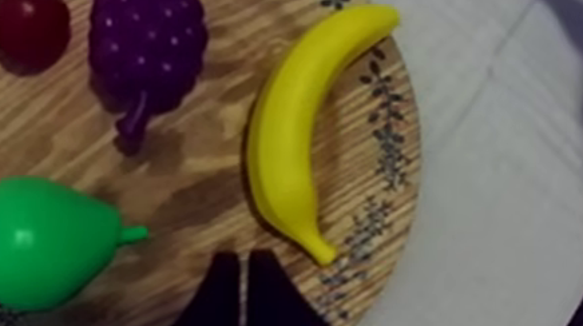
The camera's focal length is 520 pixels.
d(the spot at (x=499, y=309), the spot at (x=428, y=134)) (centimeters) = 12.5
d(the spot at (x=55, y=250), the spot at (x=568, y=287)) (centimeters) = 33.1
d(the spot at (x=151, y=237), the spot at (x=476, y=74)) (centimeters) = 24.5
farther of the spot at (x=55, y=250) and the spot at (x=476, y=74) = spot at (x=476, y=74)
sensor-to-spot at (x=316, y=273) distance (centimeters) = 29.1
the spot at (x=499, y=309) depth from viewpoint (centimeters) = 31.2
camera depth of the spot at (x=568, y=287) (centimeters) = 32.5
the spot at (x=428, y=134) camera range (centimeters) = 33.0
